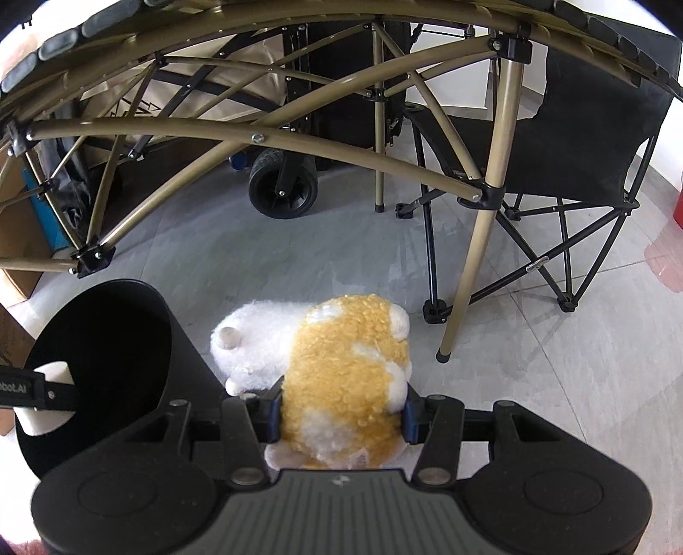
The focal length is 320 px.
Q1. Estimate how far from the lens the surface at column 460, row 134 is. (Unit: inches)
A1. 18.8 in.

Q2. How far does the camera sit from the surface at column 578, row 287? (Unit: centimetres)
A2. 58.7 cm.

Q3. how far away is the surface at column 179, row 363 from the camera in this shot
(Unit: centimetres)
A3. 21.2 cm.

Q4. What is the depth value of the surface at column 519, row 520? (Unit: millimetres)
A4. 39 mm.

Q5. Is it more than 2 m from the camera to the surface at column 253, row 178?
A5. No.

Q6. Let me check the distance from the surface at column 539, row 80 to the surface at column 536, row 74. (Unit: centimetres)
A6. 5.2 cm.

